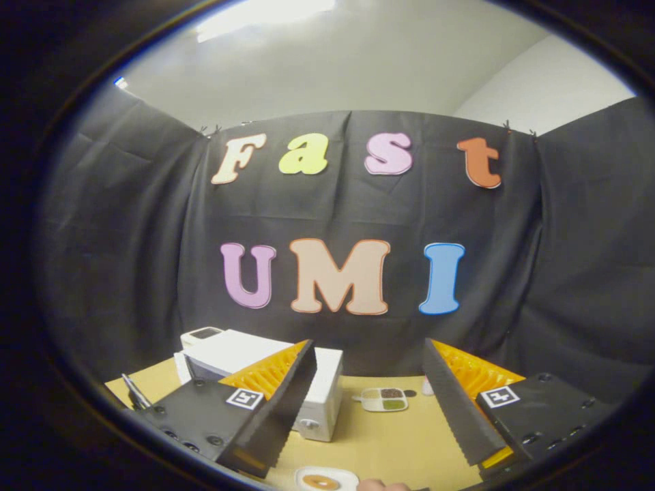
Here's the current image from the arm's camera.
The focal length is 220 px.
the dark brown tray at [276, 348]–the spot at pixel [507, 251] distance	not found
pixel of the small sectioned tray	[385, 399]
